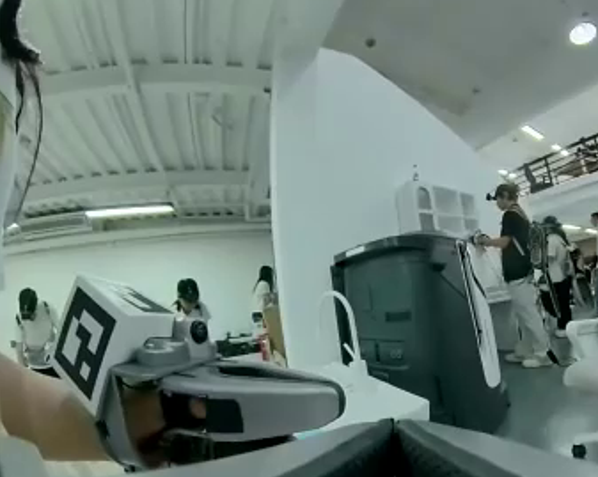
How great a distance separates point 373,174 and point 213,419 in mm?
2658

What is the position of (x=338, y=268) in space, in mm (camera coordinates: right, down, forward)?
(194, 152, 1373)

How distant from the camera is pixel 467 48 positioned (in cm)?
418.9

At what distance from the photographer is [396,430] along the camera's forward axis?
86 millimetres

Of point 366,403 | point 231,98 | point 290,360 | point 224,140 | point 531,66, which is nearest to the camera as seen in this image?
point 366,403

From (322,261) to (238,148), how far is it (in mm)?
2228

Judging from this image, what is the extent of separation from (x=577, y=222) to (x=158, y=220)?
8.514 meters

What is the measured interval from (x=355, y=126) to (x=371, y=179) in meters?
0.613

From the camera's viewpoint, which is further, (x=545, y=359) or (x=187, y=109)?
(x=187, y=109)

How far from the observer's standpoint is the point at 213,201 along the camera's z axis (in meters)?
4.256

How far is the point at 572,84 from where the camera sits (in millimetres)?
3601

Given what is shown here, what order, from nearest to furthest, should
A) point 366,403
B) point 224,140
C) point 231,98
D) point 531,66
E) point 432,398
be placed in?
point 366,403
point 432,398
point 231,98
point 224,140
point 531,66

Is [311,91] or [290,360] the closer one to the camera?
[290,360]

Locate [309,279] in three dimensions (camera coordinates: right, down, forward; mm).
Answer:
(48, 200, 1345)

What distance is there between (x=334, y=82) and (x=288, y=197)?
6.862 ft

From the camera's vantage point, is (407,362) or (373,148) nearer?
(407,362)

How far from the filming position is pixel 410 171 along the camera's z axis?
2.715 m

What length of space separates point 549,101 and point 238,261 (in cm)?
722.8

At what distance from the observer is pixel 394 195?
8.440ft

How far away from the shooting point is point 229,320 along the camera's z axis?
13.653 ft

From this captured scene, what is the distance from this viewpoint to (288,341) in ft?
4.157

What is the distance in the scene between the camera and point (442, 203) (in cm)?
248.5

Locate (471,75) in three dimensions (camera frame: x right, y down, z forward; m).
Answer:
(3.365, -3.769, 4.736)
